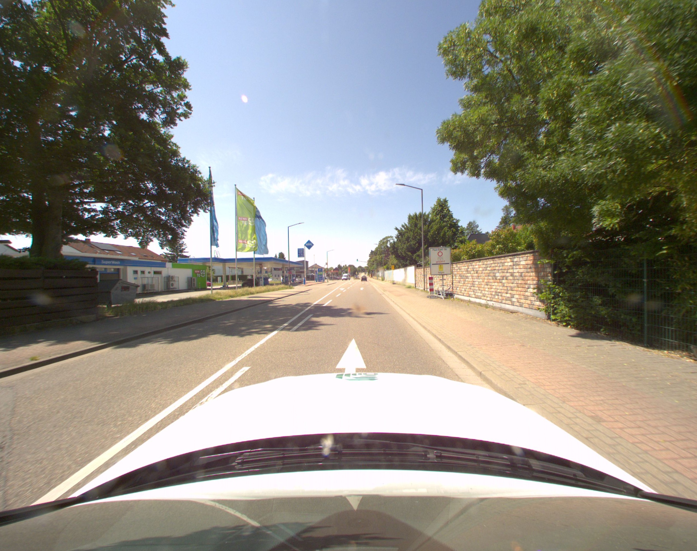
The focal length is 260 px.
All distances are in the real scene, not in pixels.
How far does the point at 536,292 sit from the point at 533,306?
45 centimetres

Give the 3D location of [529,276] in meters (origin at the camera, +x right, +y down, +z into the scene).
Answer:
(5.53, 0.07, 8.20)

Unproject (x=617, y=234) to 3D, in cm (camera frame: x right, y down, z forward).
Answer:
(634, -95, 627)

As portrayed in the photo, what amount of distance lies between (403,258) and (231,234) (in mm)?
18410

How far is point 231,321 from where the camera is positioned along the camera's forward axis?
378 inches

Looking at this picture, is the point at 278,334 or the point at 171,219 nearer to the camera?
the point at 278,334

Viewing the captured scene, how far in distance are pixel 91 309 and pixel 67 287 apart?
1.22 metres

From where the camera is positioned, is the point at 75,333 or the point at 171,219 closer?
the point at 75,333

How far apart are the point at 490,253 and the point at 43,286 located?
53.6 feet

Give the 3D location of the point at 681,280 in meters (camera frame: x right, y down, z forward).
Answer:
(5.44, 0.11, 4.32)

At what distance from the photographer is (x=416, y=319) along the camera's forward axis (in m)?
8.55

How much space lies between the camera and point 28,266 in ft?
26.3

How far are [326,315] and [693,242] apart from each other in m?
8.85

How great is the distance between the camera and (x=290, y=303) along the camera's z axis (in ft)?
51.2

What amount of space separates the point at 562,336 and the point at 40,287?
1431cm

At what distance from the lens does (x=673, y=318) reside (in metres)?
4.58

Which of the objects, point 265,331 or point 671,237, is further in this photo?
point 265,331

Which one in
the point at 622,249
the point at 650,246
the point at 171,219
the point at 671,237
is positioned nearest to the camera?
the point at 671,237

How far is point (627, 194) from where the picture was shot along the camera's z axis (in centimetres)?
343

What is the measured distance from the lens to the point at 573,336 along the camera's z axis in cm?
540

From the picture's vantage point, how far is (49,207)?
11569mm

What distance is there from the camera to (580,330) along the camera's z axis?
5743 millimetres

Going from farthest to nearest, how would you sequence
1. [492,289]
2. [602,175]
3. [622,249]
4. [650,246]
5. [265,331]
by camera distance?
[492,289]
[265,331]
[622,249]
[650,246]
[602,175]
